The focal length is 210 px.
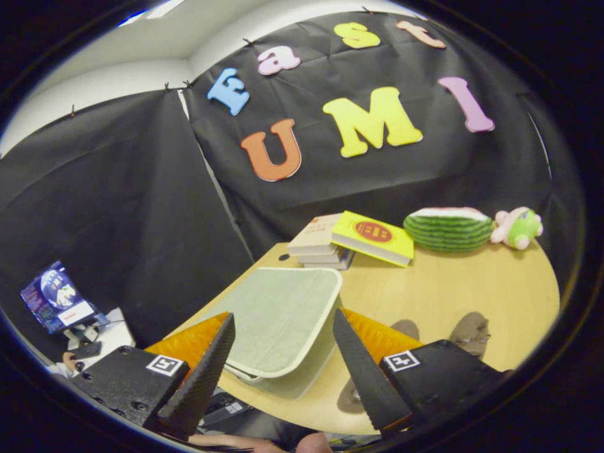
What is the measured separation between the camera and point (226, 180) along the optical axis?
3.842 feet

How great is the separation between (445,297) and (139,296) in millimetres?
1281

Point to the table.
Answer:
(457, 295)

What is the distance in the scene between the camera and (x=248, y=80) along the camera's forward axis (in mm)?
846

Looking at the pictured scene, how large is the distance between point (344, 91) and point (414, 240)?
30.36 inches

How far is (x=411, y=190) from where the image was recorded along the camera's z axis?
0.795 metres

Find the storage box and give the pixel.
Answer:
(281, 321)

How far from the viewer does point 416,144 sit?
70.6 cm

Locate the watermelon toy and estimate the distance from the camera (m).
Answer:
(449, 229), 0.486 m

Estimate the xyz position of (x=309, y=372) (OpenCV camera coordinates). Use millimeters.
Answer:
(21, 293, 277)

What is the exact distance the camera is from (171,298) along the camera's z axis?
903mm

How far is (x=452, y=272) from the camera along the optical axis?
0.440 meters

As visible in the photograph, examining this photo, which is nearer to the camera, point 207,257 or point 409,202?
point 409,202

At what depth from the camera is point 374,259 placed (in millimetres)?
654

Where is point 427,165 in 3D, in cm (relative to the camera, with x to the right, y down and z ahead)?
(53.7, -29.6, 72.3)

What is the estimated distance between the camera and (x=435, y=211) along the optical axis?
544 mm

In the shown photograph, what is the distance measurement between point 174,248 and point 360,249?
0.942 metres

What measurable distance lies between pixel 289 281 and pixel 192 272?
0.887 meters

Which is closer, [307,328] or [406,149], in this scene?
[307,328]

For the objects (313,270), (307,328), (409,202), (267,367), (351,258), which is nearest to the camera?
(267,367)

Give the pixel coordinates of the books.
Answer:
(349, 242)
